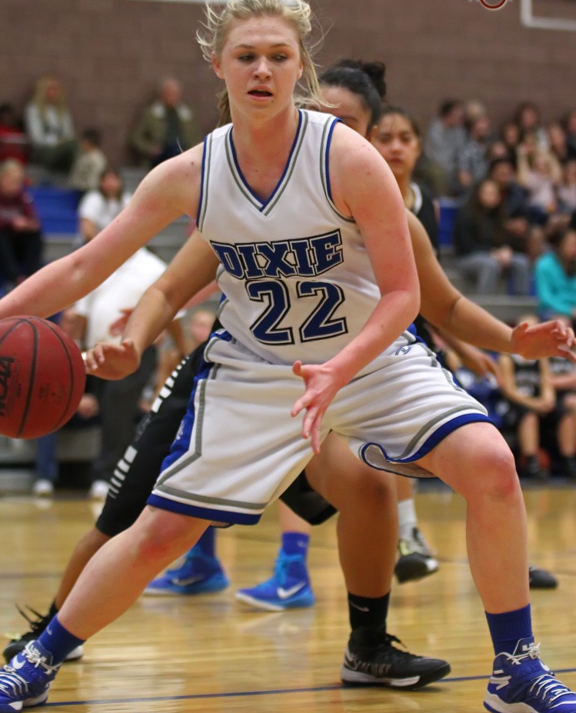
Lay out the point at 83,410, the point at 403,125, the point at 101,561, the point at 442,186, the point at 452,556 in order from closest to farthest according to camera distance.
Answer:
the point at 101,561
the point at 403,125
the point at 452,556
the point at 83,410
the point at 442,186

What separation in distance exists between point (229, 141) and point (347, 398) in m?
0.64

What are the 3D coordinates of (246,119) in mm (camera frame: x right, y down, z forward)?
(-91, -522, 2483)

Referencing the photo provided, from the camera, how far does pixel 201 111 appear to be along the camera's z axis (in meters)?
13.1

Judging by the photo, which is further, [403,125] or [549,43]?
[549,43]

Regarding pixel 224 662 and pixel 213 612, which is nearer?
pixel 224 662

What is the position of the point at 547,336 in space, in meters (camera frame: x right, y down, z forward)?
(0.63, -0.05, 2.72)

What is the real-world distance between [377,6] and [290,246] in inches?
473

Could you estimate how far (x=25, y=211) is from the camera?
30.8 ft

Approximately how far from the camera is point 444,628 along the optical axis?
140 inches

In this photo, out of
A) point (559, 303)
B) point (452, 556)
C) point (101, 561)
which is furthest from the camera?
point (559, 303)

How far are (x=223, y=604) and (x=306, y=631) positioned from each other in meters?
0.57

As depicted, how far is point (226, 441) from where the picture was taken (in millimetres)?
2486

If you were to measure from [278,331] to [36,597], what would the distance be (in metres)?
1.99

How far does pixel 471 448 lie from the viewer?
7.70 feet

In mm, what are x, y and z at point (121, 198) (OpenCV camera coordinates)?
(-1446, -1380, 9836)

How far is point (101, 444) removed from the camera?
24.8ft

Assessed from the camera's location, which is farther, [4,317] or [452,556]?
[452,556]

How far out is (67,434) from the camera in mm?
8142

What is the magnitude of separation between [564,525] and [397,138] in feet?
10.6

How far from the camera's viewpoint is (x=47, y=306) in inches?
104

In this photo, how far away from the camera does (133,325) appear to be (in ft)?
9.12

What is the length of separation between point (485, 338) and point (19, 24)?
34.6 feet
